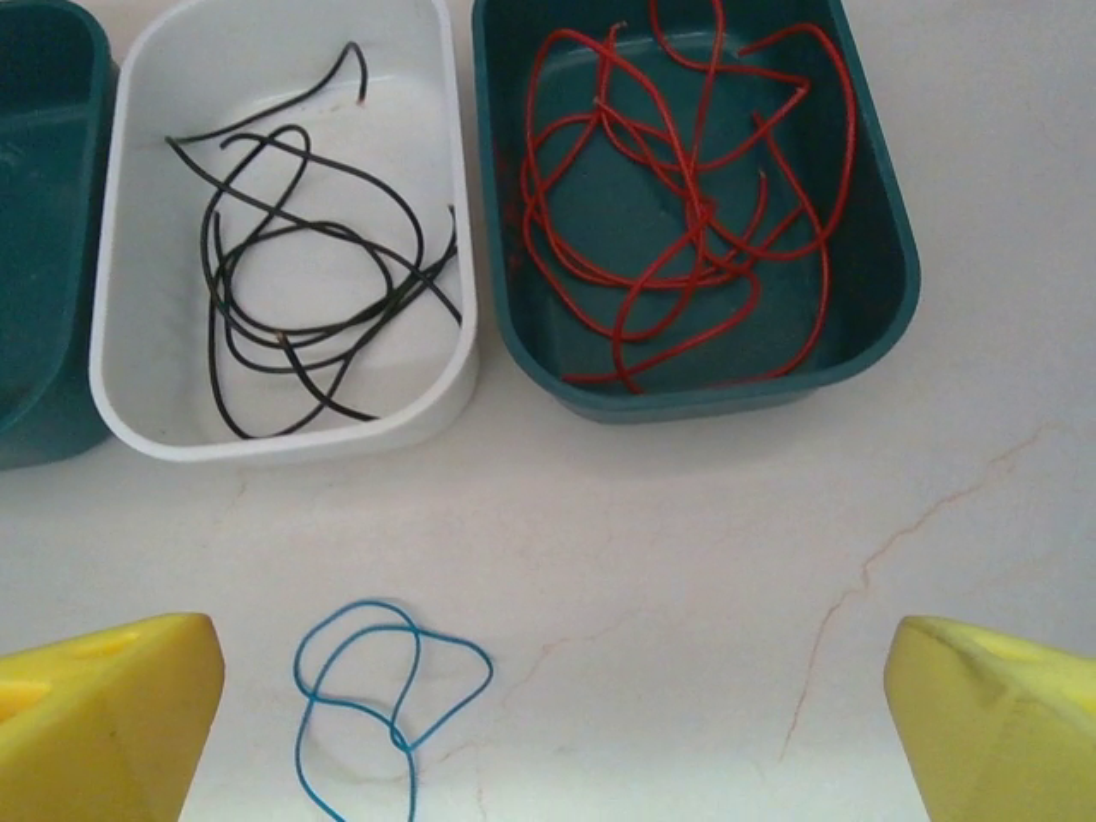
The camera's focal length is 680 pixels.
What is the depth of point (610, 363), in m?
0.320
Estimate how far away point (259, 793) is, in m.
0.281
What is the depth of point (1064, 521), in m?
0.283
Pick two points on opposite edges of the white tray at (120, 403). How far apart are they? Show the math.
Physical span ≈ 16.6 cm
Opposite edges: (101, 232), (471, 232)
Apparent span = 471 − 101 = 370 px
